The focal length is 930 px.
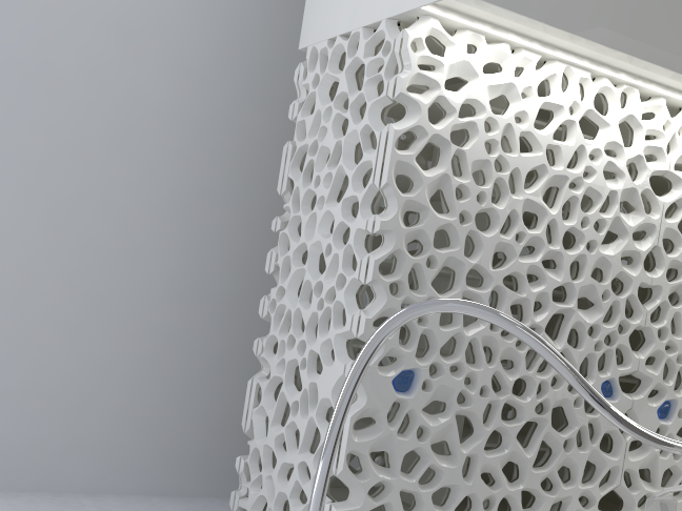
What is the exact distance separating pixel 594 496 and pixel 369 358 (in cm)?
264

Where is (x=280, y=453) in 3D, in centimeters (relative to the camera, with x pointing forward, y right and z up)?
(537, -35, -116)

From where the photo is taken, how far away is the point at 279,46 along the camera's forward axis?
7009 millimetres

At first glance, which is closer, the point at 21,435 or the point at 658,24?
the point at 658,24

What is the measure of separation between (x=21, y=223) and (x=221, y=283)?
148cm

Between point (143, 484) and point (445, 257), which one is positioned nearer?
point (445, 257)

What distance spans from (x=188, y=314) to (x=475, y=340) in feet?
7.86

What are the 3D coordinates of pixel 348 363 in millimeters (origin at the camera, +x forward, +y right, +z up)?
(4850, 41, -564)

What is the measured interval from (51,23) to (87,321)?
1.98 metres

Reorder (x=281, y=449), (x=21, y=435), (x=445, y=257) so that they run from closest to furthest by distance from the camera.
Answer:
(x=445, y=257) → (x=281, y=449) → (x=21, y=435)

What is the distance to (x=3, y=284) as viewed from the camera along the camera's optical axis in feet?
19.8

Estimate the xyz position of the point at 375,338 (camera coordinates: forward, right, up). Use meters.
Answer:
(3.71, 0.14, -0.33)

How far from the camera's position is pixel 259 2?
6918 mm

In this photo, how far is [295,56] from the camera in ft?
23.2

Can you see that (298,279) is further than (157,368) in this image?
No

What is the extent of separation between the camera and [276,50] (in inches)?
276

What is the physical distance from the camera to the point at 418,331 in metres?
4.95

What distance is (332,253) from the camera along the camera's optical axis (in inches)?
204

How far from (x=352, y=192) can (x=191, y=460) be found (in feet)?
8.92

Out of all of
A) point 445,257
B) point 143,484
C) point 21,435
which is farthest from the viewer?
point 143,484

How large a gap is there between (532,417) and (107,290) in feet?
9.77

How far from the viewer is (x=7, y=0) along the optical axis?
6022 mm

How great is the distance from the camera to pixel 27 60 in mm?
6092
